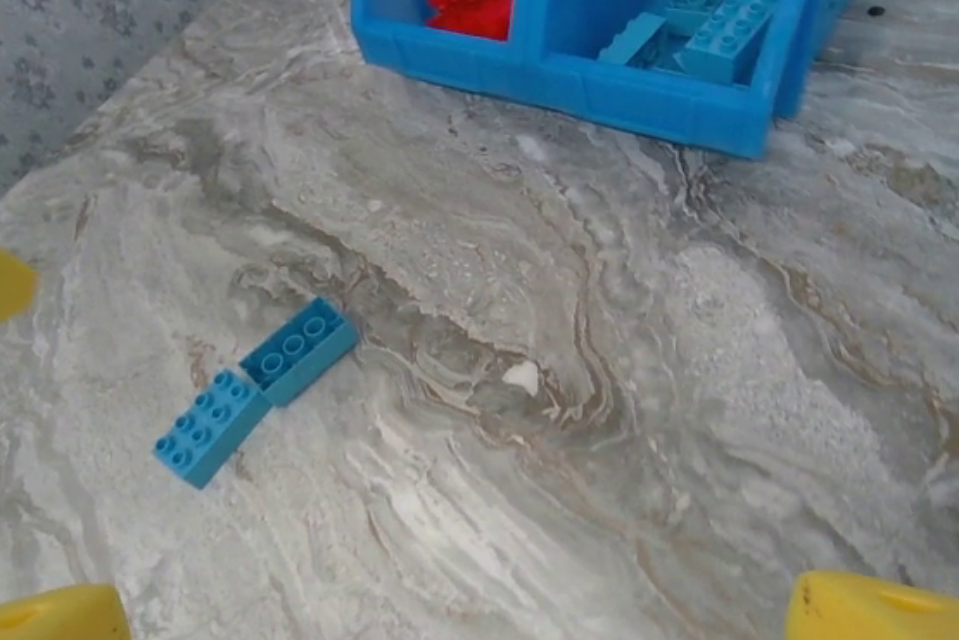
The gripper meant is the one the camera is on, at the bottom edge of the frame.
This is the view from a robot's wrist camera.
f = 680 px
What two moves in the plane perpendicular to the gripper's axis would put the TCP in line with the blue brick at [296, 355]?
Left 0.089 metres, then down 0.095 metres

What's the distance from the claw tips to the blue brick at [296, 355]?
0.312 metres

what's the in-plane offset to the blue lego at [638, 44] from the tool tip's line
Right 0.123 metres, then up 0.069 metres

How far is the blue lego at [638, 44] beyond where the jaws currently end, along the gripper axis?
0.409 metres

